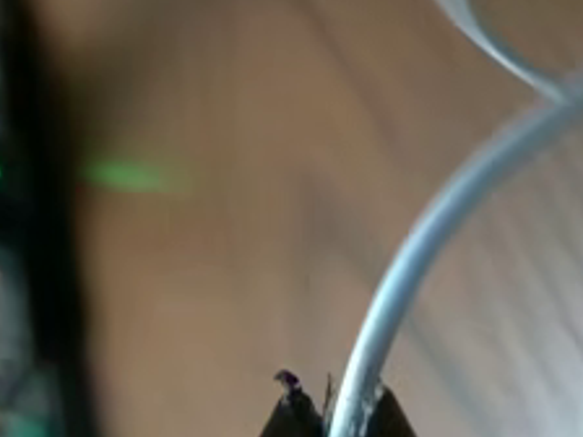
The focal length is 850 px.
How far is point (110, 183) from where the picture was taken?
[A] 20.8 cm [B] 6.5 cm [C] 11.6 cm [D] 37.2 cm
D
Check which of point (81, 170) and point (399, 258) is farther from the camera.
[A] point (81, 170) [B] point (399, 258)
A
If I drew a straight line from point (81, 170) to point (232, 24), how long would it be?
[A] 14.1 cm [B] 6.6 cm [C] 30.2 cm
A
